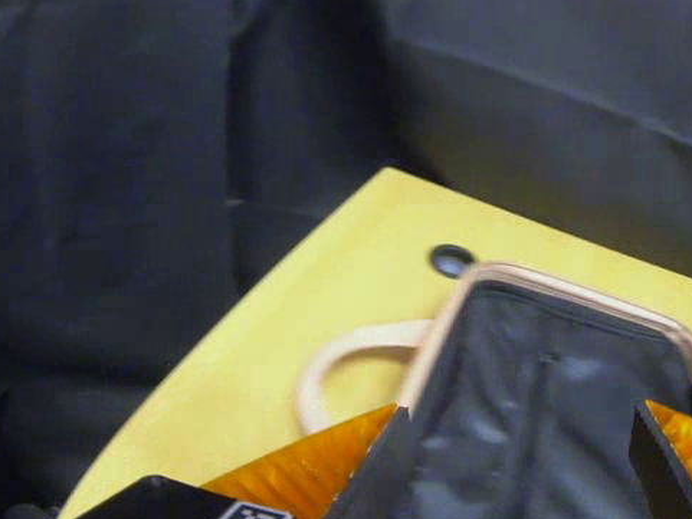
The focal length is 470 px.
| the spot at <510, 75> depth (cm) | 44 |
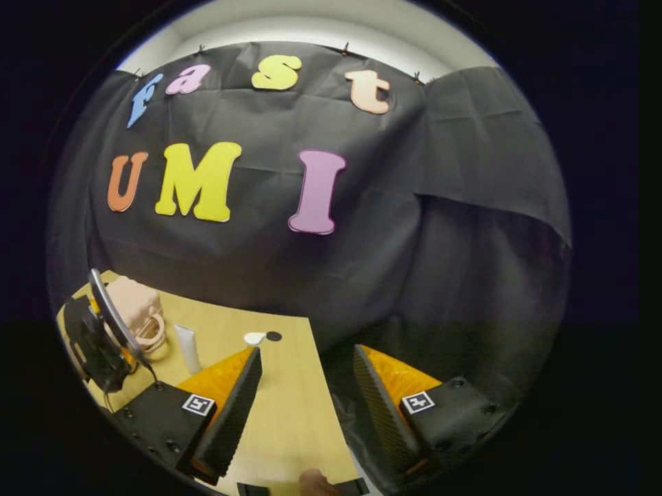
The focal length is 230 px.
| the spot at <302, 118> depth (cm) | 72 |
